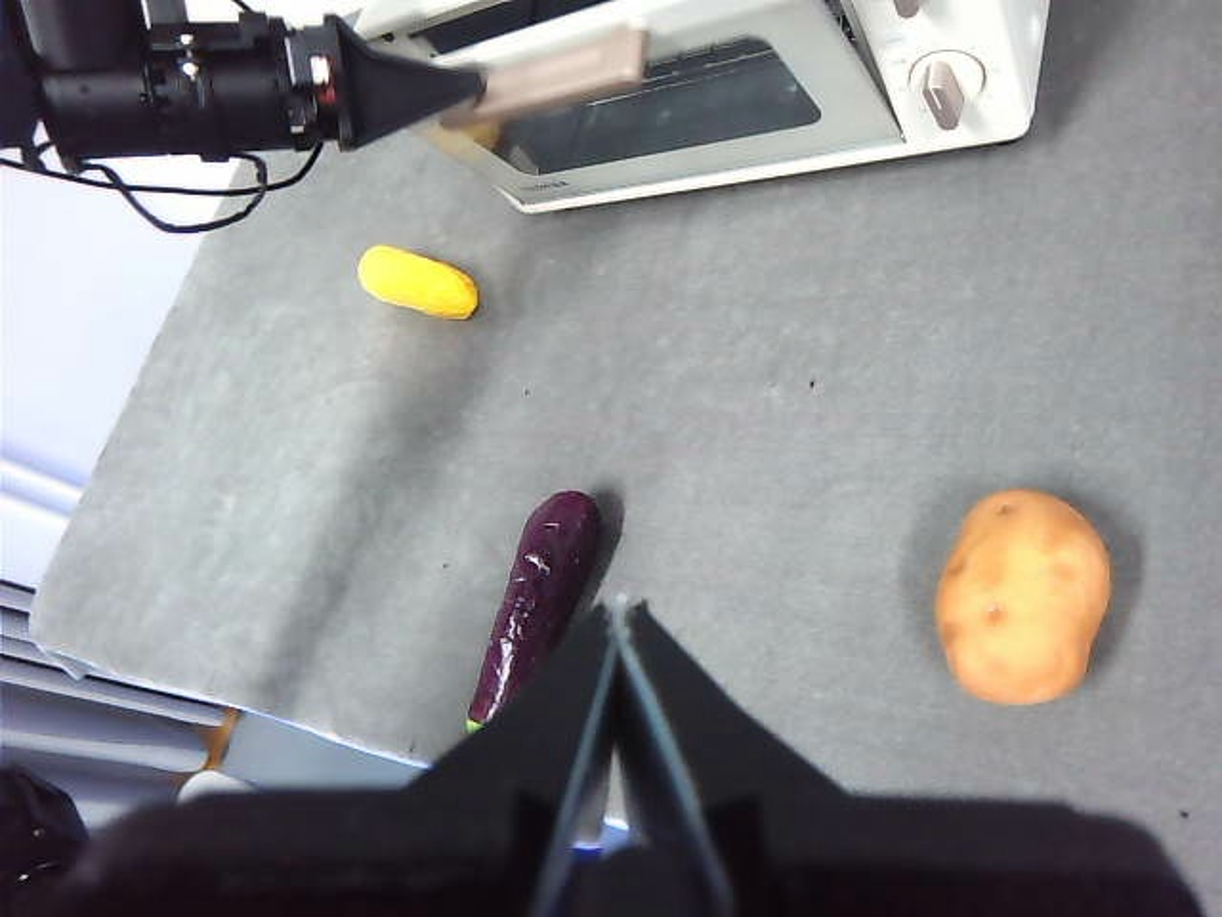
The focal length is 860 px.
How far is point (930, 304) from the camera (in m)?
0.481
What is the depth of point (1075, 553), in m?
0.349
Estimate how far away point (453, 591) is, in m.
0.579
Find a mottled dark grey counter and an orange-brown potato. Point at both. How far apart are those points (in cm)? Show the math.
Mottled dark grey counter: at (764, 384), depth ≈ 51.6 cm
Orange-brown potato: at (1026, 595), depth ≈ 34.6 cm
Offset in the image plane ≈ 12.5 cm
Depth offset = 51.6 - 34.6 = 17.0 cm
Straight-line distance = √(offset in the image plane² + depth offset²) = √(12.5² + 17.0²) = 21.1 cm
